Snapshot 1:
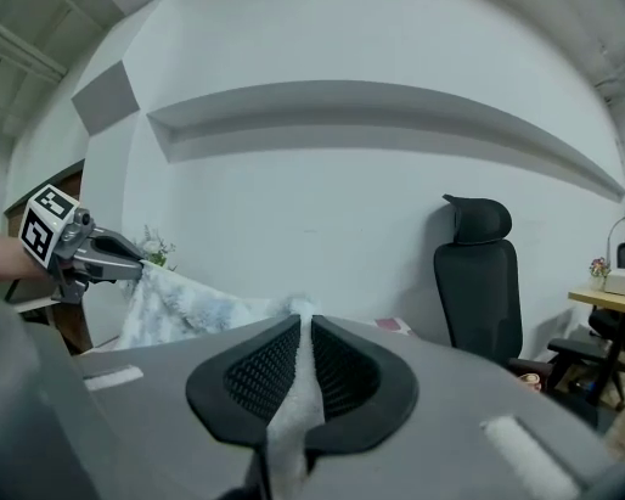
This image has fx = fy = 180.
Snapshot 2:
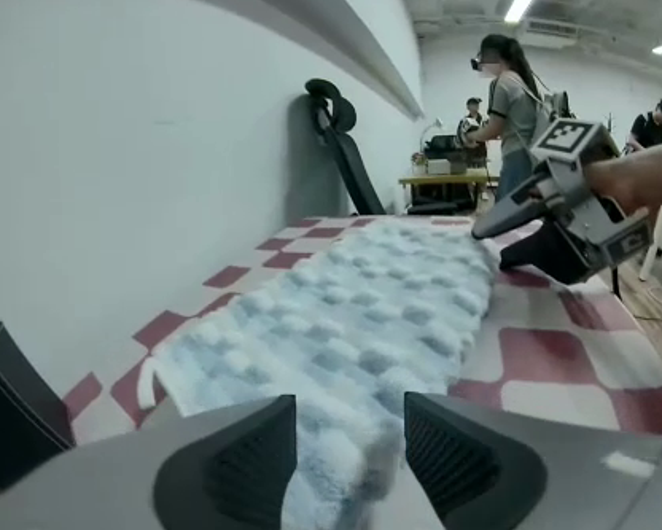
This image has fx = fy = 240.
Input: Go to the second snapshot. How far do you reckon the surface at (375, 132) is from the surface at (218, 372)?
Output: About 172 cm
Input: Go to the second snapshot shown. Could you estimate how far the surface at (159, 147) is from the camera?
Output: About 35 cm
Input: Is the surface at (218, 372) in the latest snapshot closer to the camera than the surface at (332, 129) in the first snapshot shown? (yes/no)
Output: Yes
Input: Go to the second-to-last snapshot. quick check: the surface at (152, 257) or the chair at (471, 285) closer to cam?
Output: The surface at (152, 257)
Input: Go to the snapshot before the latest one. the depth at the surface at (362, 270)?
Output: About 60 cm
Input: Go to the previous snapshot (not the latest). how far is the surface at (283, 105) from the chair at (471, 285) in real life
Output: About 83 cm
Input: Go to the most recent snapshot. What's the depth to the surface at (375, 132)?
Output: About 152 cm
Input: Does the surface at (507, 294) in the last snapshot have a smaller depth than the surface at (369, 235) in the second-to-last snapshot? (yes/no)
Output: Yes
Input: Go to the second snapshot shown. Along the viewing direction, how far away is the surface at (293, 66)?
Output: About 66 cm
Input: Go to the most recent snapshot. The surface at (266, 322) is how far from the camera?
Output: About 20 cm
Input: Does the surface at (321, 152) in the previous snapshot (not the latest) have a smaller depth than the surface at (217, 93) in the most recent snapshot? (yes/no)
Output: No
